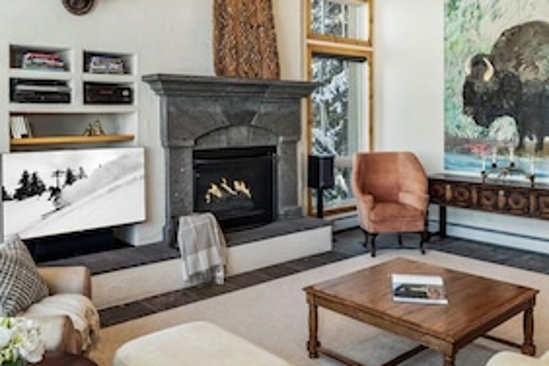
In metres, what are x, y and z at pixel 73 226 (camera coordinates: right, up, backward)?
(-1.71, -0.34, -4.62)

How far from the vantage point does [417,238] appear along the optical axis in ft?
21.5

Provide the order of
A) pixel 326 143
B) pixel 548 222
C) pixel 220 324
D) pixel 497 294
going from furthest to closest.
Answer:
pixel 326 143
pixel 548 222
pixel 220 324
pixel 497 294

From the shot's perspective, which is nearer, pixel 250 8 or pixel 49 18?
pixel 49 18

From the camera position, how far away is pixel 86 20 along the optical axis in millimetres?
4603

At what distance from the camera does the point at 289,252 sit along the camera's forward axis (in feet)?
18.5

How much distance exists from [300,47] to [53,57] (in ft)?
9.40

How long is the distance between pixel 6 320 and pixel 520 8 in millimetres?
5747

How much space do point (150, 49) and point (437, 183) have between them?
3.56 metres

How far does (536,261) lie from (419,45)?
2.90 meters

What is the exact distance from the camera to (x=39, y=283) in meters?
3.08

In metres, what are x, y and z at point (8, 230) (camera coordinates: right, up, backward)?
(-2.09, -0.35, -4.29)

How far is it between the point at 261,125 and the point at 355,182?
1.28 m

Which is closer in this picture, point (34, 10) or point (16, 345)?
point (16, 345)

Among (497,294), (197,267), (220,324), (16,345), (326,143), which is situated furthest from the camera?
(326,143)

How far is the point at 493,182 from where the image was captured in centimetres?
581

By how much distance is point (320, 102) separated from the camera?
682 cm

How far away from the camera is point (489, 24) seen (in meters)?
5.91

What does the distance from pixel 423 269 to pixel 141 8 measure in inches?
135

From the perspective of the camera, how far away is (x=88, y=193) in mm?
4664

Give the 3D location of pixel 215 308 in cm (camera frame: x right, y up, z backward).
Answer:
(-47, -96, -438)

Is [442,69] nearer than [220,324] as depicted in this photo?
No

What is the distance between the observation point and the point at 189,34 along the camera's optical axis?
5.29 meters
